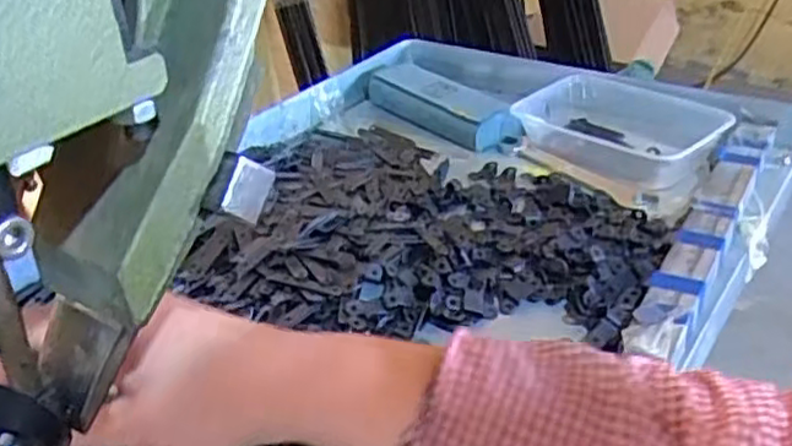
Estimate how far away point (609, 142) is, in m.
0.666
